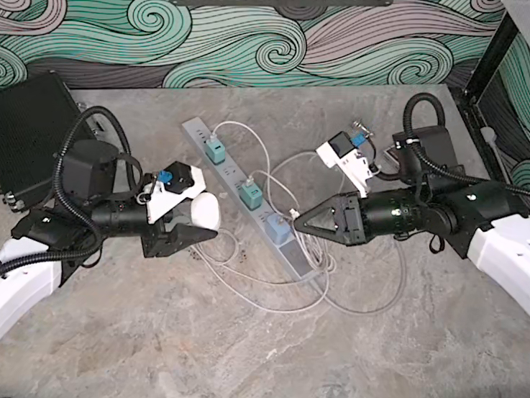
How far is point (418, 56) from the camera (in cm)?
121.2
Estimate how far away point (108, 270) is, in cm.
94.8
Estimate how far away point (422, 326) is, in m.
0.88
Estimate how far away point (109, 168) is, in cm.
64.6
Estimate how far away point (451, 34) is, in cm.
116.6
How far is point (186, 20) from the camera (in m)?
1.14
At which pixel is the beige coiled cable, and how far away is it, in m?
(318, 310), 0.899 m
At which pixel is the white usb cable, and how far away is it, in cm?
(328, 278), 93.0 cm
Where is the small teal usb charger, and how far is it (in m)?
(216, 153), 1.035 m
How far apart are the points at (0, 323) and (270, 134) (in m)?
0.78
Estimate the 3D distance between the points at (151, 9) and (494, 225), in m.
0.80
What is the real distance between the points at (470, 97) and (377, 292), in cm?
61.1
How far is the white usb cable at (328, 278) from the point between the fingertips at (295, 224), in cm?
25.1
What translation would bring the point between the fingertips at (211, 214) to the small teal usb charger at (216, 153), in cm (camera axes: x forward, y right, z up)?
27.7, 1.5, 7.8
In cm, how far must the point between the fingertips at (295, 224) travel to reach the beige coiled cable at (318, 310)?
25.0
